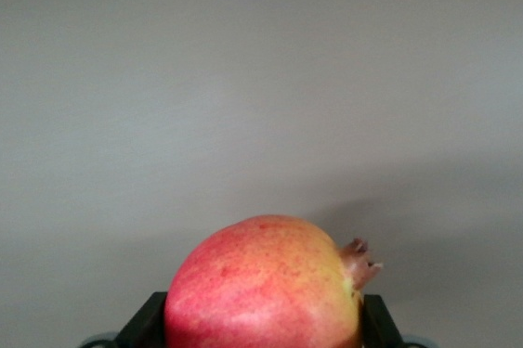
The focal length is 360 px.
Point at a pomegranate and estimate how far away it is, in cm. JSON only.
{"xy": [264, 302], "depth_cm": 12.1}
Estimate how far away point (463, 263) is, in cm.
26.5
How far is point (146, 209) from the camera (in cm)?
26.7
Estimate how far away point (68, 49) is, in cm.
26.2
